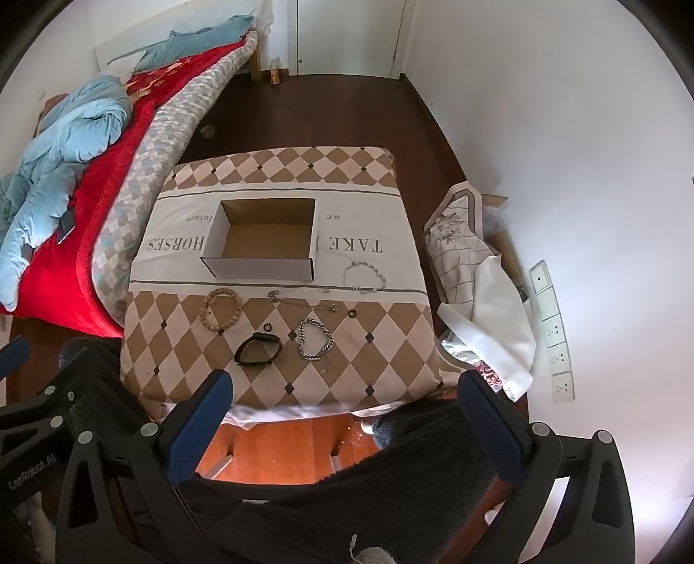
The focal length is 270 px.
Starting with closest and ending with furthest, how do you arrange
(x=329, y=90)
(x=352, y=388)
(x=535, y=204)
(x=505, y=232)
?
(x=352, y=388) → (x=535, y=204) → (x=505, y=232) → (x=329, y=90)

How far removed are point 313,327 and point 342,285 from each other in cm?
8.6

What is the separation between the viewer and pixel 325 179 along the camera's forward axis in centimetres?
54.5

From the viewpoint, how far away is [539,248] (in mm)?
697

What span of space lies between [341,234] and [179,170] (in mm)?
476

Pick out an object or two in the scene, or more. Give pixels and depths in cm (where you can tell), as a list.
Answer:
- wooden bead bracelet [221,312]
- open cardboard box [260,269]: 40.7 cm
- fine silver bracelet [365,278]
- chunky silver chain bracelet [315,341]
- black band [258,349]
- thin chain [299,302]

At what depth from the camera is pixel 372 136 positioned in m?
1.33

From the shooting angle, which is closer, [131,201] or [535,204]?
[131,201]

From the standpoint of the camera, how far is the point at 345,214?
0.51m

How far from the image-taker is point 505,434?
65mm

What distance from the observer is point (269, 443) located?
0.71 m

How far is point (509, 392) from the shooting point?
644 mm

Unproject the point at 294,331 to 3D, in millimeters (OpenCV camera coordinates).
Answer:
(-79, 57, 414)

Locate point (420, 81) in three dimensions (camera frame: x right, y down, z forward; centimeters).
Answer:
(54.6, -153.9, 141.7)

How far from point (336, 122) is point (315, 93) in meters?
0.48

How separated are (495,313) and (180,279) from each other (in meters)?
0.81

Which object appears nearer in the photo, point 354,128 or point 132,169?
point 132,169

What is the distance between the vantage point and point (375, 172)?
1.861 feet
